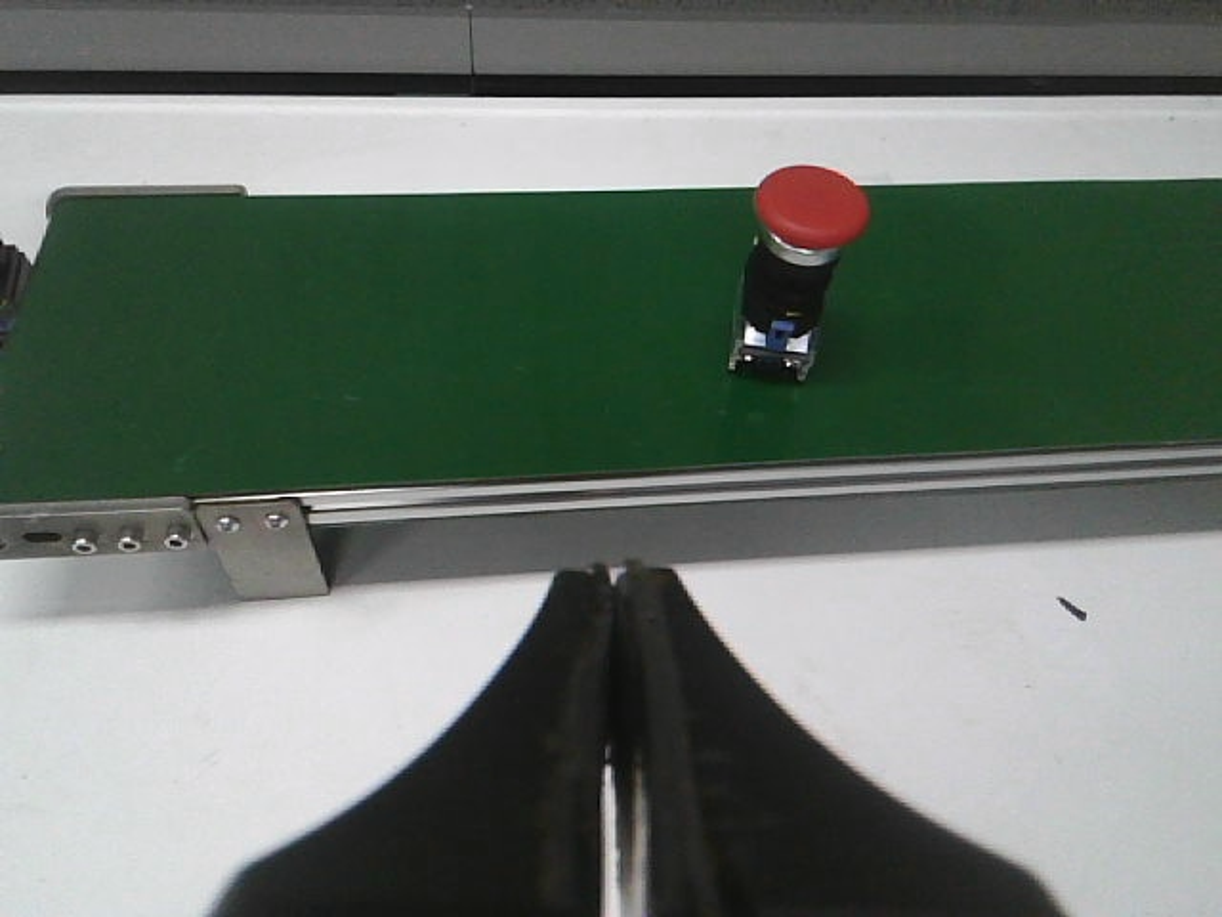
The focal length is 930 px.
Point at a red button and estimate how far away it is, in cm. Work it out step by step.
Location: (808, 205)
Endpoints: (757, 206), (867, 206)
Span in the image = 867 - 757 = 110 px
True span ≈ 3.5 cm
Depth = focal length × true span / span in the image = 930 × 3.5 / 110 = 29.6 cm
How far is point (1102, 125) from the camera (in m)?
0.588
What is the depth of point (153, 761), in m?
0.326
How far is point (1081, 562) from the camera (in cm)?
39.8
